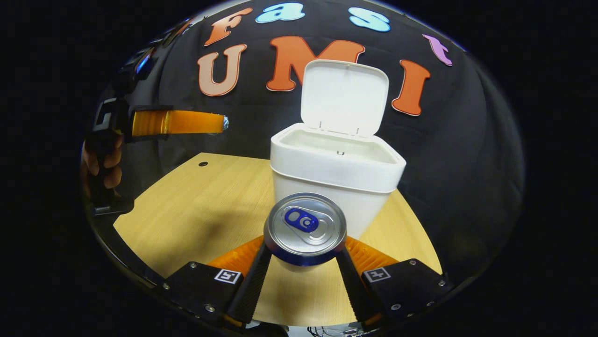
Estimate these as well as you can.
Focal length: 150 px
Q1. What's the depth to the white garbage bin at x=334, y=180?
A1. Somewhere near 19.4 cm.

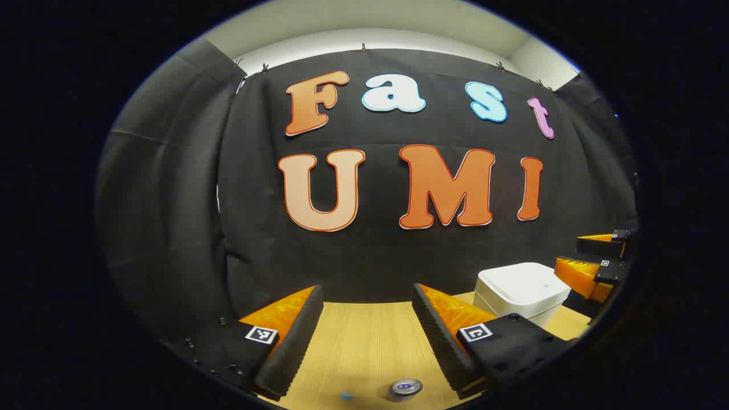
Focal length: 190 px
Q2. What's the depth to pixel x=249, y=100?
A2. Somewhere near 55.8 cm.

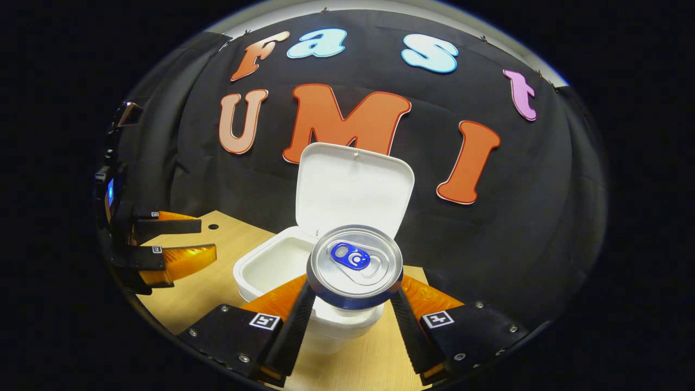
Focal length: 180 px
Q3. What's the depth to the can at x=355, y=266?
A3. Somewhere near 9.7 cm.

